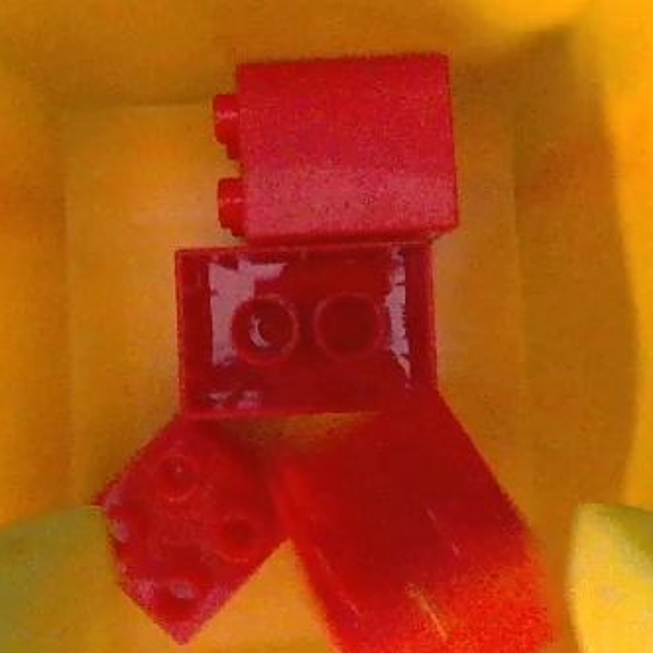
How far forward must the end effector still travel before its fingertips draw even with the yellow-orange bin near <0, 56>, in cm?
about 6.1 centimetres
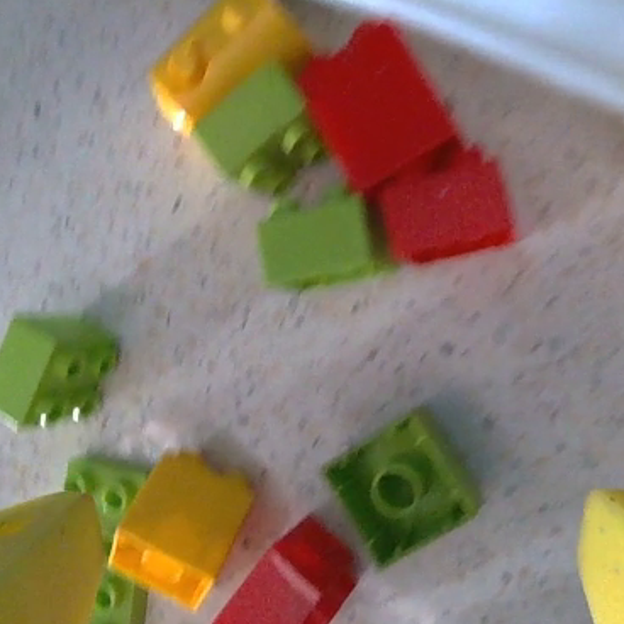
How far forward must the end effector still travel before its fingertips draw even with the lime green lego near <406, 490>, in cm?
about 7.0 centimetres
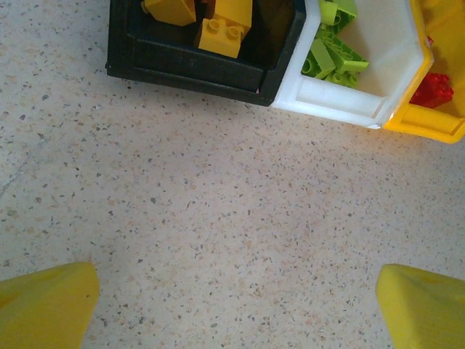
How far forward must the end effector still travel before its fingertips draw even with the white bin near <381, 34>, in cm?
about 23.4 centimetres
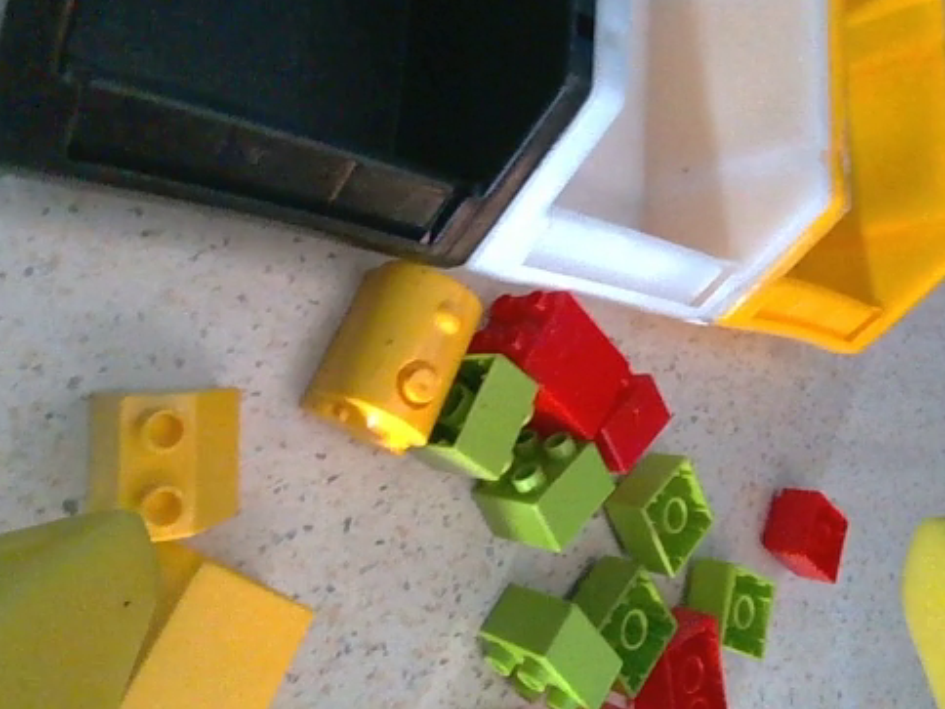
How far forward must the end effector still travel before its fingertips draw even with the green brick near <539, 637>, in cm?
about 8.8 centimetres
